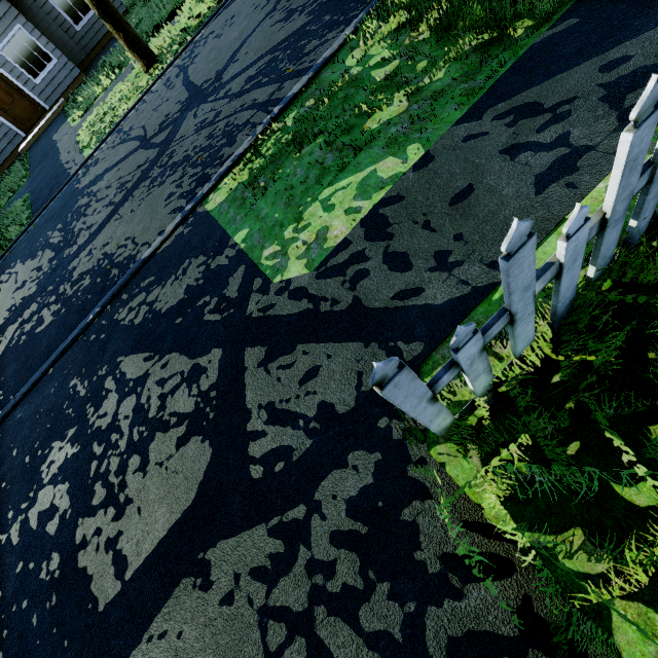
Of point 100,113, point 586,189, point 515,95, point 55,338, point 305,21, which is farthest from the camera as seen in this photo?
point 100,113

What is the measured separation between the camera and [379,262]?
2439 mm

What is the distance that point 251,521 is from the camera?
2.08m

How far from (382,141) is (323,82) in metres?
2.00

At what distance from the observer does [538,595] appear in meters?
1.30

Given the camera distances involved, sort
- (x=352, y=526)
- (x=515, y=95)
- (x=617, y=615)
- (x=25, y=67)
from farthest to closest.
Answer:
1. (x=25, y=67)
2. (x=515, y=95)
3. (x=352, y=526)
4. (x=617, y=615)

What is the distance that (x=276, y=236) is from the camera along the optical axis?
3.25 m

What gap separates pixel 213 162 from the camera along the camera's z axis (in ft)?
16.3

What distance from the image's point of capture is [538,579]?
132 cm

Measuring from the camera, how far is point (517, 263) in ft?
3.00

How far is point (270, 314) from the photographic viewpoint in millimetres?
2781

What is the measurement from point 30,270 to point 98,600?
7.65 meters

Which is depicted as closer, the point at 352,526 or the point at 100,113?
the point at 352,526

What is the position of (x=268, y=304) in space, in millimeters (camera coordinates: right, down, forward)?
(-521, -209, 2848)

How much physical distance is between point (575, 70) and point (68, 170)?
1214 cm

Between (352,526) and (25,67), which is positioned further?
(25,67)

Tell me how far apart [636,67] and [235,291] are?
335cm

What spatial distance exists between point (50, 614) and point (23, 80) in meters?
19.9

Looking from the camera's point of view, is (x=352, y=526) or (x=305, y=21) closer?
(x=352, y=526)

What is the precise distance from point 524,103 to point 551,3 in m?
1.14

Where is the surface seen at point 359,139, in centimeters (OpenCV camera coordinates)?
(30, -188, 326)

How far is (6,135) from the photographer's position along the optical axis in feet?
47.2

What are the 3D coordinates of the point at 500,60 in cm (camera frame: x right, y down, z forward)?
(142, -223, 273)
